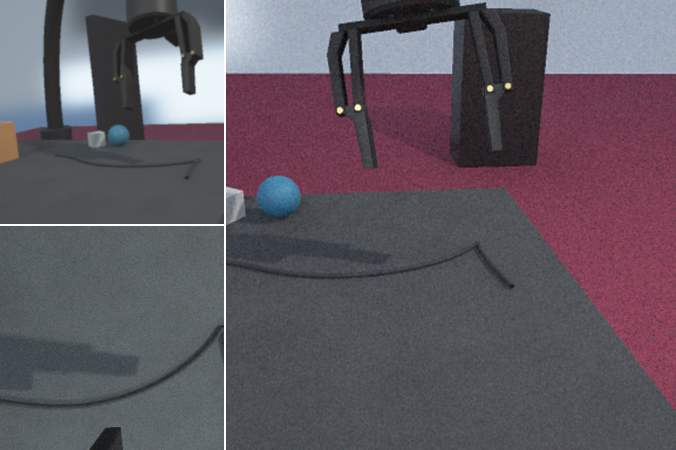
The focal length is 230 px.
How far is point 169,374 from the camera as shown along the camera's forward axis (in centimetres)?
22.2

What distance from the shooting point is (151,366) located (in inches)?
8.66

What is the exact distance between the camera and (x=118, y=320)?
0.665 ft

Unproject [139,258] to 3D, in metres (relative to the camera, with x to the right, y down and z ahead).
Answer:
(0.022, -0.061, 0.178)

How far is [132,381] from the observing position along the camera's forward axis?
23.0 centimetres

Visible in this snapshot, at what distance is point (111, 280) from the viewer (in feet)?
0.62

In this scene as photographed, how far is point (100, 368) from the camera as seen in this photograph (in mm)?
226

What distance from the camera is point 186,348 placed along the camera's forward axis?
0.21 metres

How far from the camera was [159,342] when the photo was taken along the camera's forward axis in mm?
208

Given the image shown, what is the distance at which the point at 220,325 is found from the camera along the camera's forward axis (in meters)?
0.19
